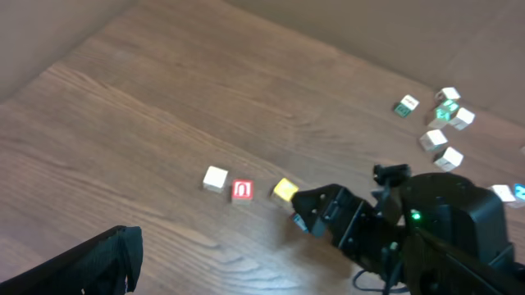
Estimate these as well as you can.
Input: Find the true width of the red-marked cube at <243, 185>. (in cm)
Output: 3.1 centimeters
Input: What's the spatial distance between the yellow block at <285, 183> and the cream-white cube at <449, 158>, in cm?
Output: 32.5 centimeters
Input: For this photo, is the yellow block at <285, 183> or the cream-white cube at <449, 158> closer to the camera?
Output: the yellow block
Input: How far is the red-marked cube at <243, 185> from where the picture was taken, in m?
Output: 0.415 meters
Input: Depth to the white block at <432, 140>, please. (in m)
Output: 0.512 meters
